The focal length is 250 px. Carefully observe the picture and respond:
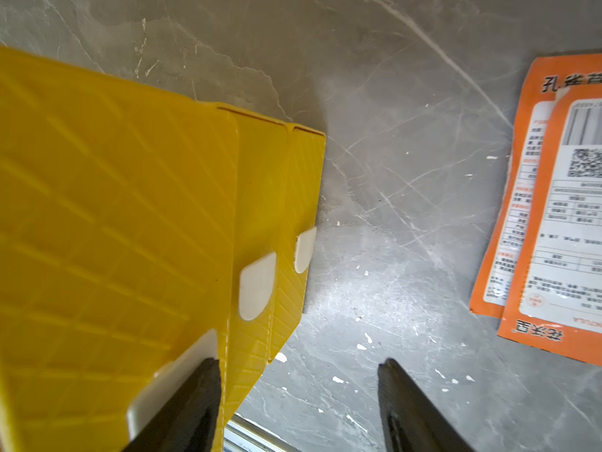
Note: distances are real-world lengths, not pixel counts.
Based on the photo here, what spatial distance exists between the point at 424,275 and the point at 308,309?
4.88 inches

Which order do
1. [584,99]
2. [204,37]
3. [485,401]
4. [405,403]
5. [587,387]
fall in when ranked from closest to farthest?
[405,403] < [584,99] < [587,387] < [485,401] < [204,37]

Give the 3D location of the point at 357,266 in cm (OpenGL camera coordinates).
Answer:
(5.5, -3.7, -25.1)

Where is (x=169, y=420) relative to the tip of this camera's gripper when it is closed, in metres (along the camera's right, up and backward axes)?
(-0.033, 0.003, 0.029)

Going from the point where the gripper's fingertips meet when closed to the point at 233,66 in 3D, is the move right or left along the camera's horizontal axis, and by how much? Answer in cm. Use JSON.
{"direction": "left", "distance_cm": 6.6}

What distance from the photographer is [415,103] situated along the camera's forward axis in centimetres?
20.3

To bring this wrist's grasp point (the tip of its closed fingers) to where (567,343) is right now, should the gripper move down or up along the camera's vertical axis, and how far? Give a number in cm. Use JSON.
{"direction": "down", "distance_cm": 2.9}

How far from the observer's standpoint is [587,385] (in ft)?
0.654

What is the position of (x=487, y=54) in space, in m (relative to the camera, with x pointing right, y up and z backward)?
(0.129, 0.111, -0.180)

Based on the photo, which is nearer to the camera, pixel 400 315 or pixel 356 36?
pixel 356 36

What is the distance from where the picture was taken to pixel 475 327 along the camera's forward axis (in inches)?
8.70

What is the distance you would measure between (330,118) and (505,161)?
0.447 feet

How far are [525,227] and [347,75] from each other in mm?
174

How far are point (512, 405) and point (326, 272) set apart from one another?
19.0 cm

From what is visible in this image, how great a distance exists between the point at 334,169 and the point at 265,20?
0.473ft

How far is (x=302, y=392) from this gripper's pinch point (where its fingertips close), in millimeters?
262

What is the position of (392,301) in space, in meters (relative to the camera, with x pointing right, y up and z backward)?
(0.087, -0.067, -0.245)

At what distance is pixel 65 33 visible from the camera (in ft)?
1.137

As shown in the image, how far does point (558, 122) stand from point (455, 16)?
0.315ft

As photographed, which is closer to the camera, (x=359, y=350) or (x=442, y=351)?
(x=442, y=351)

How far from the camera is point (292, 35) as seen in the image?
0.228 m

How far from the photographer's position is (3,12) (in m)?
0.391

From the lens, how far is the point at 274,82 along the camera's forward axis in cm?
24.4

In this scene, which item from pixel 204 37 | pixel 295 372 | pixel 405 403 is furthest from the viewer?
pixel 295 372

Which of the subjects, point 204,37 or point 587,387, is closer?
point 587,387

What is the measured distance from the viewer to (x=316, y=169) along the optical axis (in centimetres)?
22.0

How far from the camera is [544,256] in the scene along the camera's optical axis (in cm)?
18.7
